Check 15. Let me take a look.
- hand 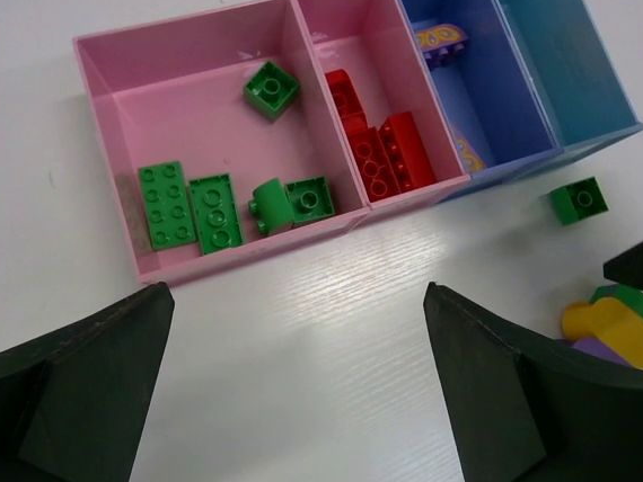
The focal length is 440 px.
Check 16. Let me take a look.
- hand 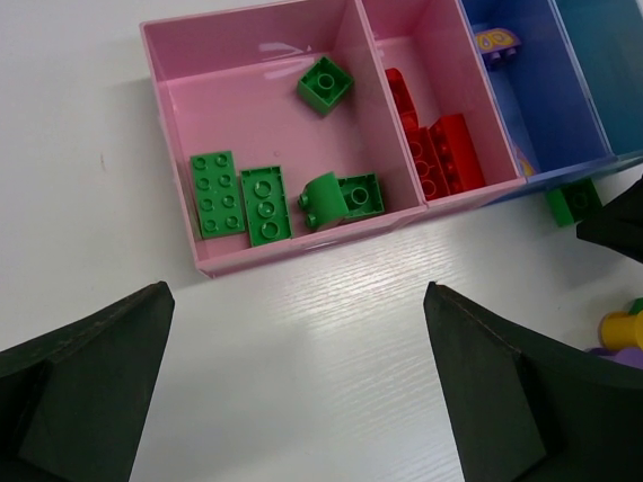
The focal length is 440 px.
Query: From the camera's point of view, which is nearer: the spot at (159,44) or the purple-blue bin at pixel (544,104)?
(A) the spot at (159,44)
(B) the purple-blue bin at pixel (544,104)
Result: (A) the spot at (159,44)
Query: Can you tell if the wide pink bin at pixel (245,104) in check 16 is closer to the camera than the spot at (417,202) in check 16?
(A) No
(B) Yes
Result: (A) No
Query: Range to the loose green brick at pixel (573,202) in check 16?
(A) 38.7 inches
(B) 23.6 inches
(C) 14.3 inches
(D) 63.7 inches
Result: (C) 14.3 inches
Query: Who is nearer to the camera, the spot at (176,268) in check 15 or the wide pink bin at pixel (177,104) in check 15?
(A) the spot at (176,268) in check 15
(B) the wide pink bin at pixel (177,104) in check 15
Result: (A) the spot at (176,268) in check 15
